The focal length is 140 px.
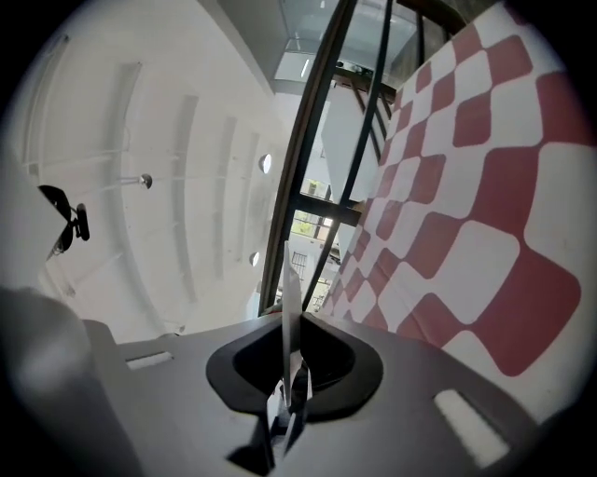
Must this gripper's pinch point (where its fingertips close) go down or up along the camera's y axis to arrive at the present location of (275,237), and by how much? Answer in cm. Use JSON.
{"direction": "up", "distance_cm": 6.5}

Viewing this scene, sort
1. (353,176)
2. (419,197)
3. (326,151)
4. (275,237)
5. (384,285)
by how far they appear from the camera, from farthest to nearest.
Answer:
(326,151)
(275,237)
(353,176)
(384,285)
(419,197)

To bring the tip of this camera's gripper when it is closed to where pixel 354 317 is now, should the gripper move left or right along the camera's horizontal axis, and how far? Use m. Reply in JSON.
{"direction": "right", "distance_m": 0.132}

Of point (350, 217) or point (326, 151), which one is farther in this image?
point (326, 151)

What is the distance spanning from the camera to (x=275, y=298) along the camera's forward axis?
67.7 centimetres

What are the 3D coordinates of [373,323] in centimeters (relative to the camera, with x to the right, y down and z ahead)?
(13.3, 15.1, 21.6)

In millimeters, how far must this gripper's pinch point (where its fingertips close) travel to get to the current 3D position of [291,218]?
429

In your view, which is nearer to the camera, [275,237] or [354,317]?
[354,317]

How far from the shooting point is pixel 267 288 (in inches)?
24.82

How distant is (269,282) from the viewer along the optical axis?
2.027 ft

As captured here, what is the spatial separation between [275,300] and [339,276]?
384mm

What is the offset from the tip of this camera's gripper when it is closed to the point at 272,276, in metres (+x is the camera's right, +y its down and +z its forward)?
(-0.112, 0.106, 0.499)

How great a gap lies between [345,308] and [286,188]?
416mm

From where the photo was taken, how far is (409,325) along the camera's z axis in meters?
0.142

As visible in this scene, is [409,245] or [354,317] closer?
[409,245]

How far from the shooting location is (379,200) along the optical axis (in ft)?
1.040

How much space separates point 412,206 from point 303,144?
1.254 ft

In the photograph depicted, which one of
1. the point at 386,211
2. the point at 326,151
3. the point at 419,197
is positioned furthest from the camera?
the point at 326,151

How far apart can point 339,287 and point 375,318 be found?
0.718 feet

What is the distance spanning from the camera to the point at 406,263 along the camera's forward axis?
7.34 inches

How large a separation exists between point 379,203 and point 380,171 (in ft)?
0.346

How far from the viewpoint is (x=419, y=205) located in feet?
0.594

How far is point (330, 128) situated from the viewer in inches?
60.43

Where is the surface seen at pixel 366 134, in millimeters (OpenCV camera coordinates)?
(229, -366, 396)

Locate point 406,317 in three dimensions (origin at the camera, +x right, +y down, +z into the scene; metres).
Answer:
(0.146, 0.106, 0.152)

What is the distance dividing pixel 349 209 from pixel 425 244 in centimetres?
34.9

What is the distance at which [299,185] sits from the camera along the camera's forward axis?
0.471 meters
